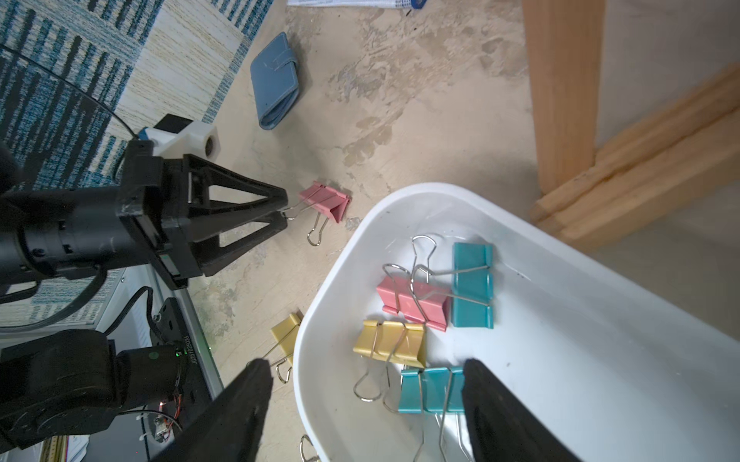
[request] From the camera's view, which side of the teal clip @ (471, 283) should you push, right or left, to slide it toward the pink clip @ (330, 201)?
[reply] right
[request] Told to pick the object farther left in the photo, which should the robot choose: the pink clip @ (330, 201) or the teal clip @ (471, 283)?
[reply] the pink clip
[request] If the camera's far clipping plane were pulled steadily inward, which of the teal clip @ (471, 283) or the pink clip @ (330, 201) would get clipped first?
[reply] the pink clip
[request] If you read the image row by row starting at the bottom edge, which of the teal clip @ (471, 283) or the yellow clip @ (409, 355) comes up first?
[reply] the yellow clip
